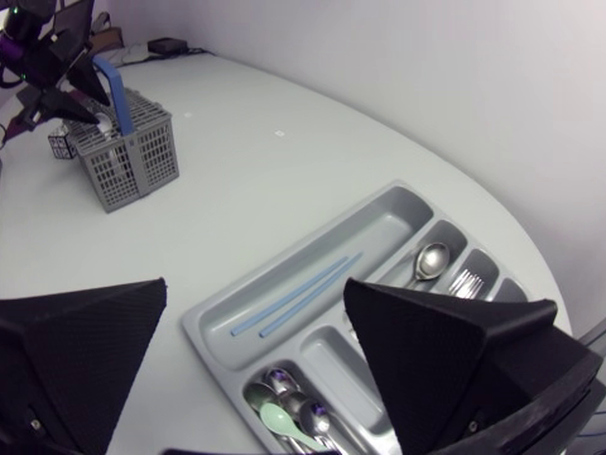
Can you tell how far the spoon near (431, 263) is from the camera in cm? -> 37.1 centimetres
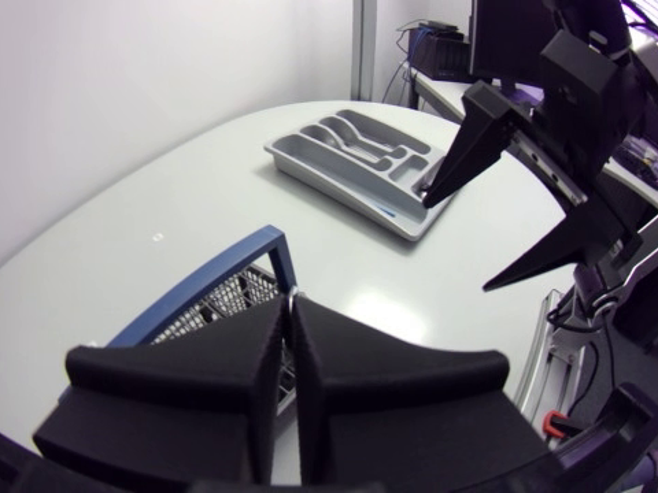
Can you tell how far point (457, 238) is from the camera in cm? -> 52.5 centimetres
